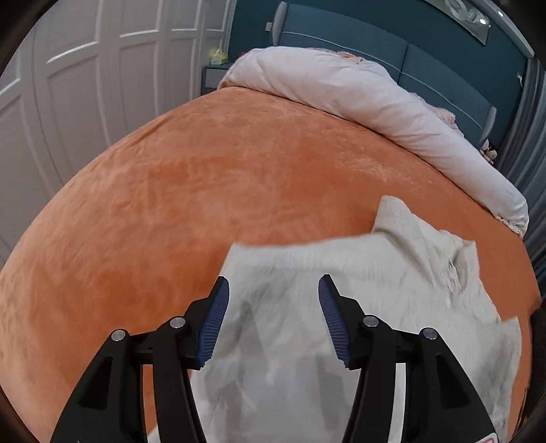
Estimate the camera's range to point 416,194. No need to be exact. ~16 inches
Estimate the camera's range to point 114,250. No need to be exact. ~7 inches
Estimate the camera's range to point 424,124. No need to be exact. ~21 inches
